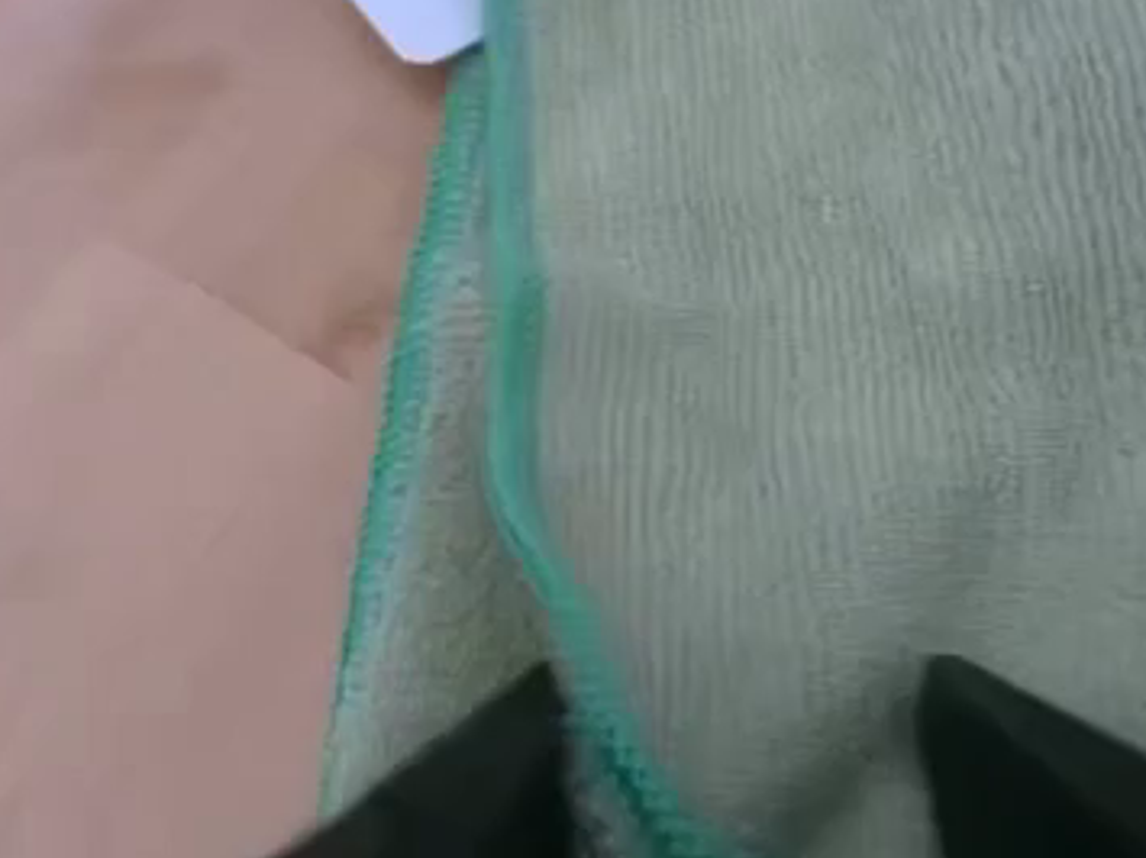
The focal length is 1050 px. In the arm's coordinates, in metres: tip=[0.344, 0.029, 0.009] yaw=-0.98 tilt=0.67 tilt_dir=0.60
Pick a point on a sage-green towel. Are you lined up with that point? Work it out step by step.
Sage-green towel: at (1044, 314)
Spot straight below the gripper: (749, 725)
Error right in the picture ~ 0.041 m
Error up in the picture ~ 0.053 m
Picture right, in the arm's axes = (cos(yaw), sin(yaw)) = (cos(-0.98), sin(-0.98)) = (0.557, -0.830)
Picture up, in the arm's axes = (-sin(yaw), cos(yaw)) = (0.830, 0.557)
Move = error right * picture right + error up * picture up = 0.041 * (0.557, -0.830) + 0.053 * (0.830, 0.557) = (0.067, -0.005) m
New position = tip + move = (0.344, 0.029) + (0.067, -0.005) = (0.411, 0.024) m
Length of the move = sqrt(0.067**2 + (-0.005)**2) = 0.067 m
Lined up (within 0.02 m)? 0.067 >= 0.02, so no
